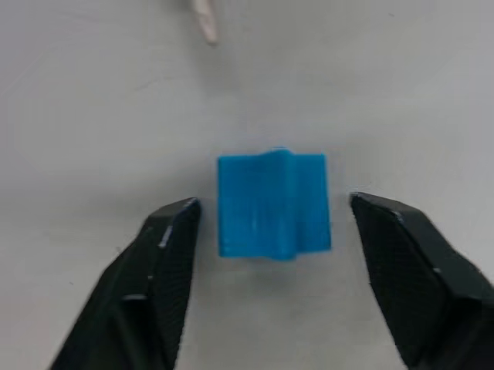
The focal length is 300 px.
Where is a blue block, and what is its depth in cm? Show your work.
Location: (273, 211)
Edge pixels: (219, 206), (327, 203)
Size in pixels = sqrt((327 - 219)^2 + (206 - 203)^2) = 108 px
Actual size: about 3.3 cm
Distance from the camera = focal length * actual size / size in pixels = 300 * 3.3 / 108 = 9.2 cm
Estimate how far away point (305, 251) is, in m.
0.087
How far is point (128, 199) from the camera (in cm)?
9.8
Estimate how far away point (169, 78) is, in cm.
10.4
